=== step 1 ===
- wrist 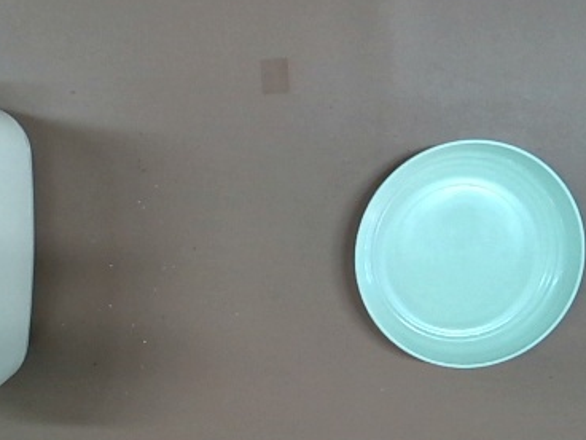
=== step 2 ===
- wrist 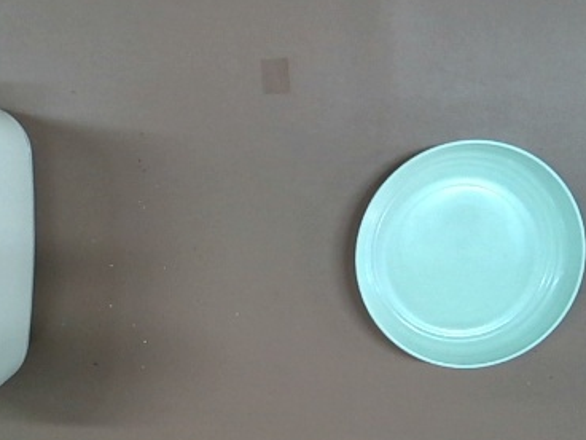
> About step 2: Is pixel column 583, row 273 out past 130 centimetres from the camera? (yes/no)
no
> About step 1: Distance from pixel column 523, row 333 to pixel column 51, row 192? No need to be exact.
roughly 44 centimetres
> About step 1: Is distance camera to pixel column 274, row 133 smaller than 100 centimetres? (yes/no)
yes
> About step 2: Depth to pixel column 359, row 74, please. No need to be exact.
roughly 55 centimetres
